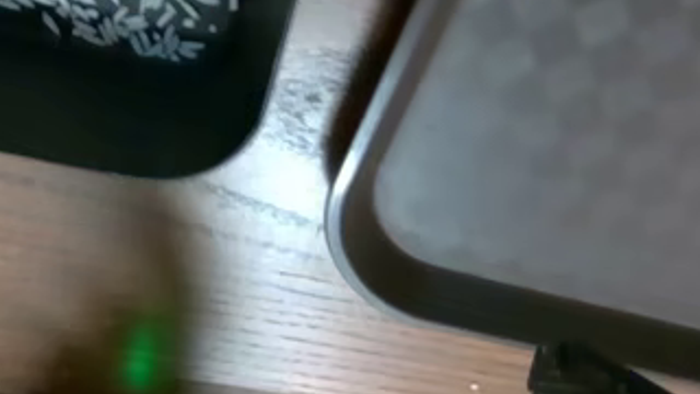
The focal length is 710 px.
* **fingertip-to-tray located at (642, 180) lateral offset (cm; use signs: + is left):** -12
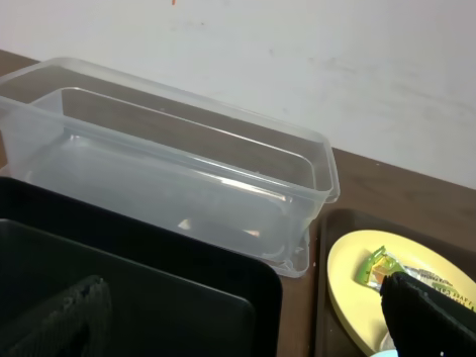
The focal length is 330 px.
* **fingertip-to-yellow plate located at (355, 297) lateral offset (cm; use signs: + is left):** -11
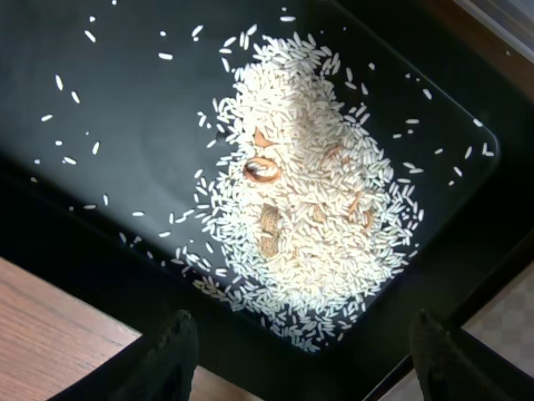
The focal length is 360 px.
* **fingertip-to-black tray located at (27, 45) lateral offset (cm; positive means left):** 13
